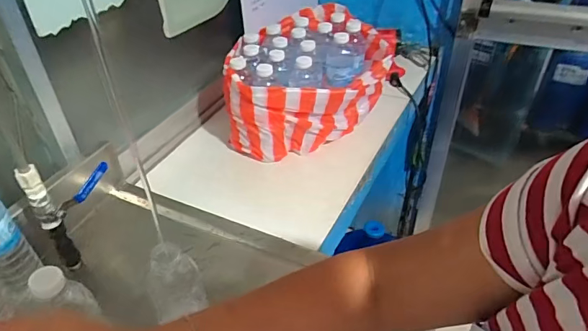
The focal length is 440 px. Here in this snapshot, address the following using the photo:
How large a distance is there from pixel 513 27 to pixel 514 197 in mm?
988

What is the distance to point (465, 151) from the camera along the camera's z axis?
2.22m

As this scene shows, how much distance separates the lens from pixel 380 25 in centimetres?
131.1

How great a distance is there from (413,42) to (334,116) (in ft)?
1.82

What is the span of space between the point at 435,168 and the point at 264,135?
1.00 metres

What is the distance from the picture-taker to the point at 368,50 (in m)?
1.00

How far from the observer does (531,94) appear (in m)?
2.14

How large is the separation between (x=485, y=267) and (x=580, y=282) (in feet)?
0.24

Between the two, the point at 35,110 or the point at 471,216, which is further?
the point at 35,110

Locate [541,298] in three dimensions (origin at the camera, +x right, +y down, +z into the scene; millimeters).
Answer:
(150, 81, 272)

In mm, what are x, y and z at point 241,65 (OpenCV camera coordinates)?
(-103, -191, 856)

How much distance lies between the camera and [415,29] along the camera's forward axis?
130.7 centimetres

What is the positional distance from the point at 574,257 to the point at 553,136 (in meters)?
2.34

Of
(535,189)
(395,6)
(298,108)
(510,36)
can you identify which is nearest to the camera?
(535,189)

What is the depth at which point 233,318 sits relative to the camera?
37.2cm

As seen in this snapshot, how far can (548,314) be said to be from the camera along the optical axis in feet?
0.87

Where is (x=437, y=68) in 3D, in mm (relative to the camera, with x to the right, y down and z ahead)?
(418, -283, 1339)

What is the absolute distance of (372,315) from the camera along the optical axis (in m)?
0.40

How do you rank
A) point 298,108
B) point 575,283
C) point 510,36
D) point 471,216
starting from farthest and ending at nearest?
point 510,36 > point 298,108 > point 471,216 > point 575,283

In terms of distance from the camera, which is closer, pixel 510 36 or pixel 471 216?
pixel 471 216

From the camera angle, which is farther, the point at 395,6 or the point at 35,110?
the point at 395,6

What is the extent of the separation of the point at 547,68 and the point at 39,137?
2135 millimetres

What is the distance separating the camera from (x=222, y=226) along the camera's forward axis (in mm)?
732
